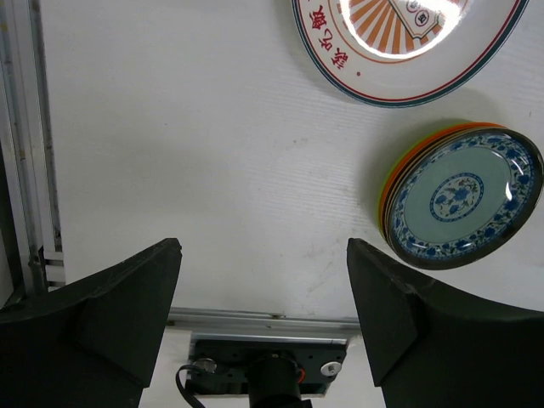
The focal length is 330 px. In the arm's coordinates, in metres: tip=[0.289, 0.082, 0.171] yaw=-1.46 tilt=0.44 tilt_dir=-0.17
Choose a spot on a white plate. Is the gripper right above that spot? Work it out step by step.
White plate: pixel (392, 53)
Spot straight below the gripper: (244, 145)
Error right in the picture ~ 0.120 m
Error up in the picture ~ 0.073 m
Picture right, in the arm's axes = (cos(yaw), sin(yaw)) = (cos(-1.46), sin(-1.46)) = (0.111, -0.994)
Picture up, in the arm's axes = (-sin(yaw), cos(yaw)) = (0.994, 0.111)
Move = error right * picture right + error up * picture up = 0.120 * (0.111, -0.994) + 0.073 * (0.994, 0.111) = (0.086, -0.111) m
Goal = tip + move = (0.289, 0.082) + (0.086, -0.111) = (0.375, -0.029) m
Length of the move = sqrt(0.086**2 + (-0.111)**2) = 0.140 m
Lined up (within 0.02 m)? 0.140 >= 0.02, so no
